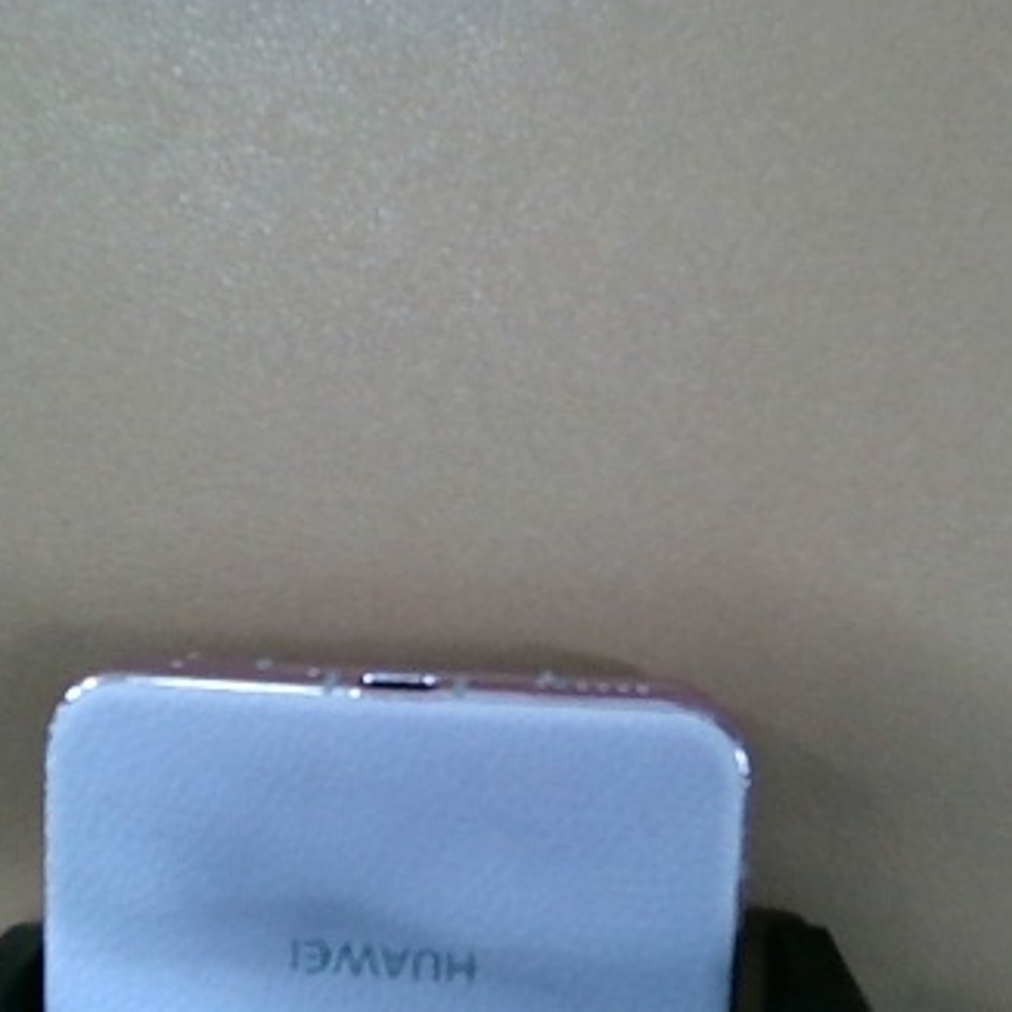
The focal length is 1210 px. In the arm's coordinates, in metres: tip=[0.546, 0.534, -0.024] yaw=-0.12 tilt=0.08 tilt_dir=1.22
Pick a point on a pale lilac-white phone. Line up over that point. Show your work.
Pale lilac-white phone: pixel (395, 998)
Where the gripper would land: (431, 957)
Offset right in the picture ~ -0.001 m
Offset up in the picture ~ 0.011 m (measured in the arm's xy plane; from this camera angle, the point appears below the landing spot)
Picture right, in the arm's axes = (cos(yaw), sin(yaw)) = (cos(-0.12), sin(-0.12)) = (0.993, -0.120)
Picture up, in the arm's axes = (-sin(yaw), cos(yaw)) = (0.120, 0.993)
Move = offset right * picture right + offset up * picture up = -0.001 * (0.993, -0.120) + 0.011 * (0.120, 0.993) = (0.000, 0.011) m
Goal = tip + move = (0.546, 0.534) + (0.000, 0.011) = (0.546, 0.545) m
Length of the move = sqrt(0.000**2 + 0.011**2) = 0.011 m
Already lined up (within 0.02 m)? 0.011 < 0.02, so yes
